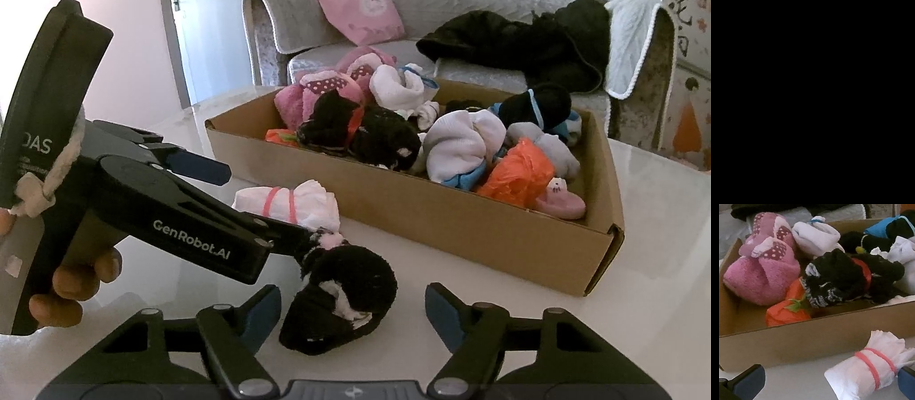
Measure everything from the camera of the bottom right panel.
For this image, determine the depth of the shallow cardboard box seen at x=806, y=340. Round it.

Approximately 15 centimetres.

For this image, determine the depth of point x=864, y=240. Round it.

Approximately 28 centimetres.

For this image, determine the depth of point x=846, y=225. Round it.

Approximately 33 centimetres.

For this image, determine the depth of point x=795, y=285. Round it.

Approximately 19 centimetres.

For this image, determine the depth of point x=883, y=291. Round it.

Approximately 17 centimetres.

